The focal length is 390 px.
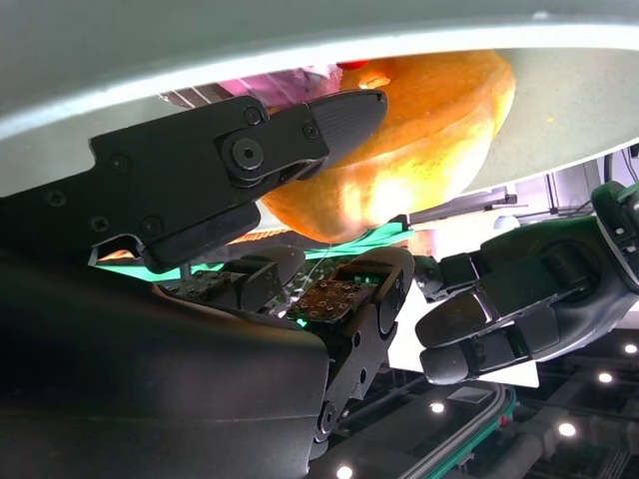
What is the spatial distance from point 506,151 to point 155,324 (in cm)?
16.3

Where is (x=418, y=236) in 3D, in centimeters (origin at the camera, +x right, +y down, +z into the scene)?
(57.7, -1.5, 237.3)

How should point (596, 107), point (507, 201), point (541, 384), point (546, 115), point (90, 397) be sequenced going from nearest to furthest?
point (90, 397)
point (596, 107)
point (546, 115)
point (507, 201)
point (541, 384)

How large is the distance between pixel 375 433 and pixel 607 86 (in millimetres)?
4539

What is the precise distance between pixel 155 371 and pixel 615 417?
458.5 centimetres

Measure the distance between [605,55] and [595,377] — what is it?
5.33 m

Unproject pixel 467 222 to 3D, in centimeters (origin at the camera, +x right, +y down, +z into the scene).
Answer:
(75.4, -8.7, 203.7)

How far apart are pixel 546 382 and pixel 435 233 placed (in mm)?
3180

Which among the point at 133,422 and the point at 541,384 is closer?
the point at 133,422

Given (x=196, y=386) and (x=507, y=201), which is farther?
(x=507, y=201)

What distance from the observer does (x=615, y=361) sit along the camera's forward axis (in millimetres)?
4196

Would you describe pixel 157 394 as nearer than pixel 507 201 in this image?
Yes

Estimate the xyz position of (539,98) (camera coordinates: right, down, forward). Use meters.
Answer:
(0.083, -0.054, 0.147)

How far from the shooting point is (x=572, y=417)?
364.0 centimetres

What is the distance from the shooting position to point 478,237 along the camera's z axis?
226.5 cm

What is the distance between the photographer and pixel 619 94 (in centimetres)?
11.7

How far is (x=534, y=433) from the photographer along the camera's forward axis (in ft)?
11.72

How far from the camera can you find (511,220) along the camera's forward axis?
2.00m

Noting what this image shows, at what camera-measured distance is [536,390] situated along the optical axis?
14.186 feet

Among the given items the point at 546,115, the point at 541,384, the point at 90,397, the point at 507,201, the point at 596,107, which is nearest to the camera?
the point at 90,397

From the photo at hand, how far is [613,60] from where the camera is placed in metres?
0.11

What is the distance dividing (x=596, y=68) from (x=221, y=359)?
0.14 metres

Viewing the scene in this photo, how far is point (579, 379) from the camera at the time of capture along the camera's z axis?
428.5 centimetres
